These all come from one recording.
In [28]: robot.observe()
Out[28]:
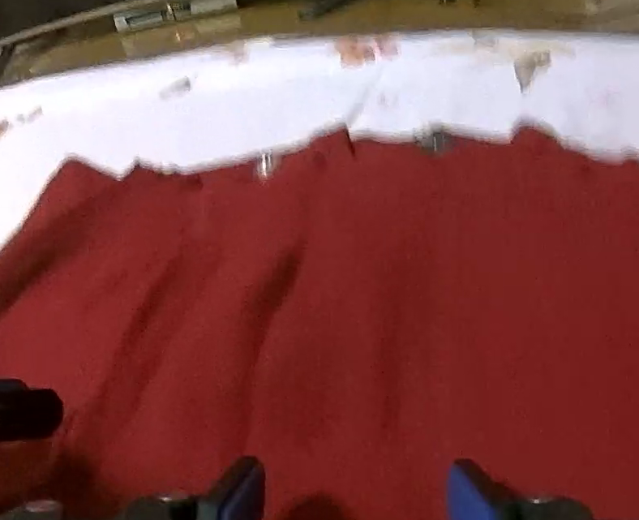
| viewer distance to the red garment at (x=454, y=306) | 21 cm |
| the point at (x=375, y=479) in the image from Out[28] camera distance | 17 cm |
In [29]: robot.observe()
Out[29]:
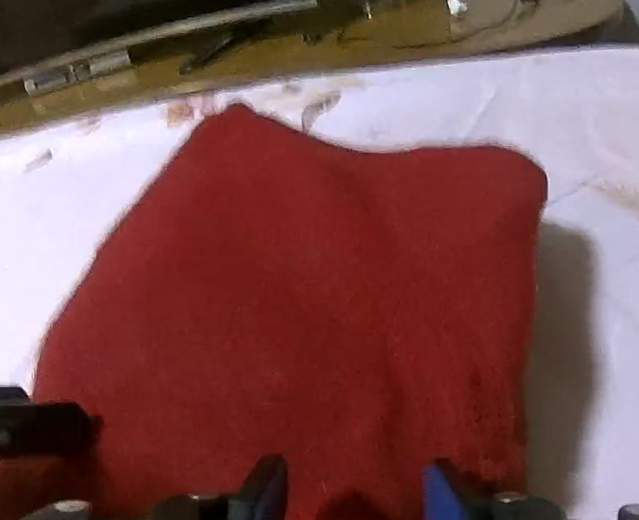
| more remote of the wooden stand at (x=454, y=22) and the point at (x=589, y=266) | the wooden stand at (x=454, y=22) |
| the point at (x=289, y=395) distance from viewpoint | 19 cm |
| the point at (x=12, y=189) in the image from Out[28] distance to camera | 44 cm |
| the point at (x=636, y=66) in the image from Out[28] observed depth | 39 cm |
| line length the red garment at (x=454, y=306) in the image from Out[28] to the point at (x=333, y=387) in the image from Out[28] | 5 cm |
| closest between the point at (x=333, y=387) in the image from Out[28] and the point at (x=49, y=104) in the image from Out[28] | the point at (x=333, y=387) in the image from Out[28] |
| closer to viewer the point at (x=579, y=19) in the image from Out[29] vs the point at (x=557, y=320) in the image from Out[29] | the point at (x=557, y=320) in the image from Out[29] |
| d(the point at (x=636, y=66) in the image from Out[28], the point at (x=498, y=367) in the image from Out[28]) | 33 cm |
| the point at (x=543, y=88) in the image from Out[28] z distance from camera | 38 cm |
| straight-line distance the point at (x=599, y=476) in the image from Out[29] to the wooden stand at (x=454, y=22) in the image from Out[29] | 83 cm |
